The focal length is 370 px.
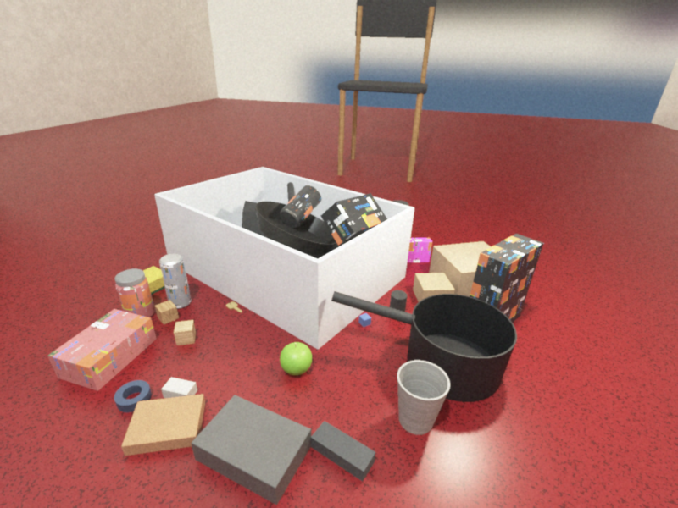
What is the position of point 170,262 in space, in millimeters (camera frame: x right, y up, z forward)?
(-397, -21, 868)

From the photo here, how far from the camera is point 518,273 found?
0.807m

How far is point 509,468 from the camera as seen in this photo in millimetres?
589

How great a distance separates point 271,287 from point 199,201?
47.1cm

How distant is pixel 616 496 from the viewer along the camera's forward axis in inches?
21.89

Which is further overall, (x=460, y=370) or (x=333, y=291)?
(x=333, y=291)

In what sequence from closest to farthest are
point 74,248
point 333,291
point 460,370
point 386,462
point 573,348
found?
point 386,462, point 460,370, point 333,291, point 573,348, point 74,248

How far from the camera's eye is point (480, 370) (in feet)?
2.167

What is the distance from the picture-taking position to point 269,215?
3.373ft

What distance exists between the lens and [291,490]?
21.63 inches

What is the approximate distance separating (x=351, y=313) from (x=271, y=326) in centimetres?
19.3

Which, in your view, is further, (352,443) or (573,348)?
(573,348)

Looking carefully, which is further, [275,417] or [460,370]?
[460,370]

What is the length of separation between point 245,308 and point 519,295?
2.200ft

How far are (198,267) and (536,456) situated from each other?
0.881m

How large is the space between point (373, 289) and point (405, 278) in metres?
0.178

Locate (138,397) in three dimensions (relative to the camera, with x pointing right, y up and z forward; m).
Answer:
(-0.362, -0.260, 0.666)

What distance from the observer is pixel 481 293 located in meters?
0.819

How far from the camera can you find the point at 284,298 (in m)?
0.826

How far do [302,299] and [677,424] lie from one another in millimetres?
738

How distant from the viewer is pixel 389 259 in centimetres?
97.2

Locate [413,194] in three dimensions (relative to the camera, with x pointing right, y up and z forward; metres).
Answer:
(0.359, 0.289, 1.781)

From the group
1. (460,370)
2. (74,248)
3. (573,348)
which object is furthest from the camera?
(74,248)
